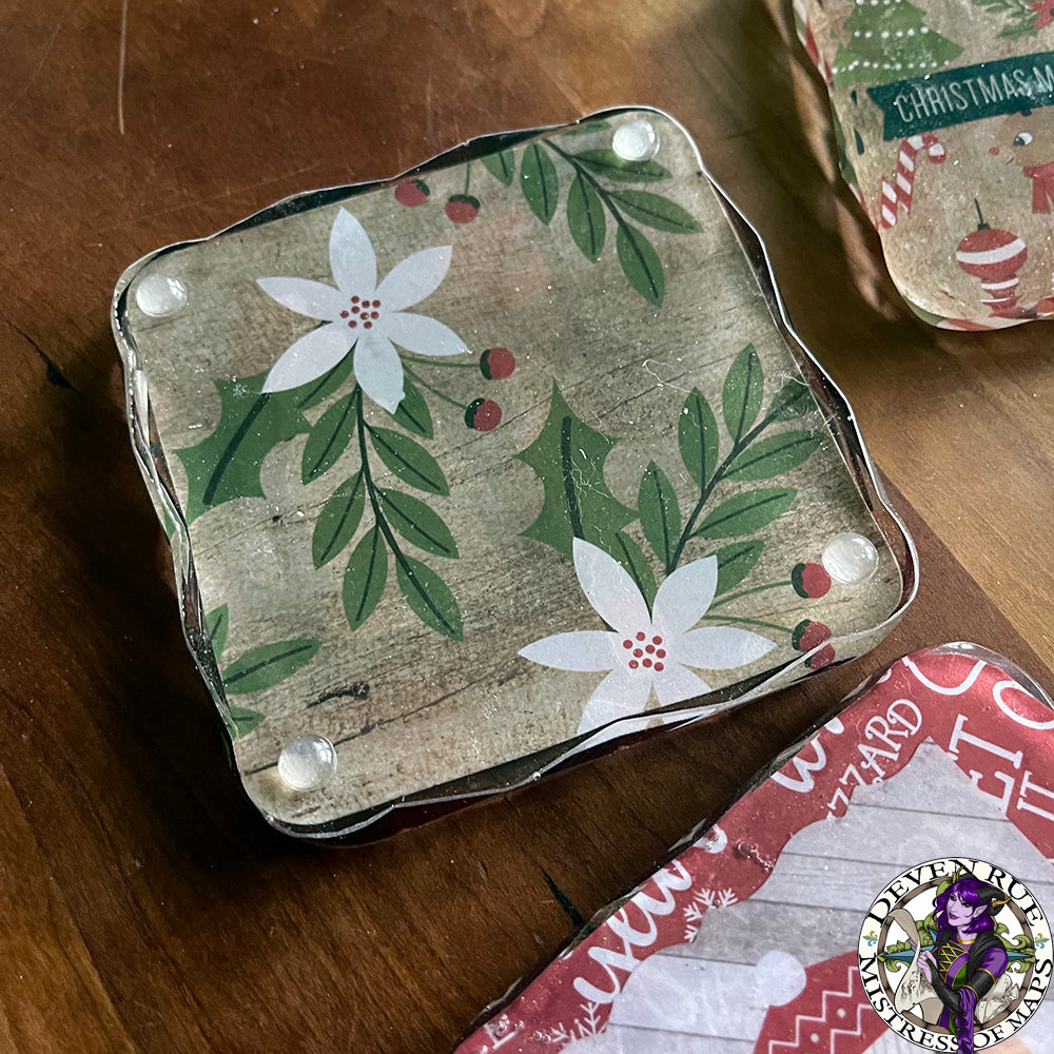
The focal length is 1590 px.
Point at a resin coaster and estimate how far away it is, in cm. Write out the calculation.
Position in the image: (493, 470)
Opposite edges: (158, 502), (860, 445)
Apparent size = sqrt((860 - 158)**2 + (502 - 445)**2) = 704 px
Real size ~ 10.0 cm
Depth = focal length * real size / apparent size = 1590 * 10.0 / 704 = 22.6 cm
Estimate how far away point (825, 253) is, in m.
0.253
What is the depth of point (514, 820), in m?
0.229
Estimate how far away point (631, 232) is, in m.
0.237
